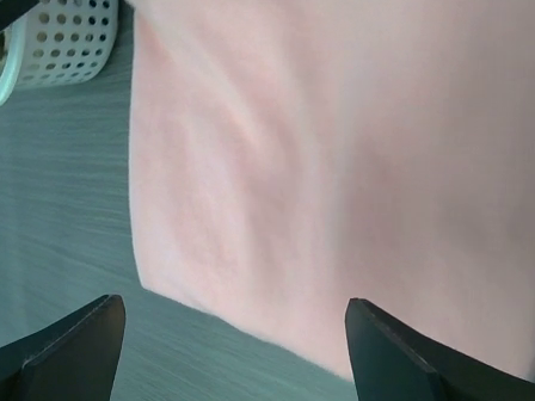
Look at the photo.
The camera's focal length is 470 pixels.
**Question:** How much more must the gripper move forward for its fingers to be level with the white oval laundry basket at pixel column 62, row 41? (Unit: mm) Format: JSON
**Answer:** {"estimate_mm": 213}

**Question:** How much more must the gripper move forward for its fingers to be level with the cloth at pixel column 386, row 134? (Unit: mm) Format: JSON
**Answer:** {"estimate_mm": 77}

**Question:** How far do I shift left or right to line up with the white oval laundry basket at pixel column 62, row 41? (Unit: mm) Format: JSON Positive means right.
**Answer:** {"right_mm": -113}

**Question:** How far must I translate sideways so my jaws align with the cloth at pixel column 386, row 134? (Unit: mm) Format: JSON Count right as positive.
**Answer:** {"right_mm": 62}

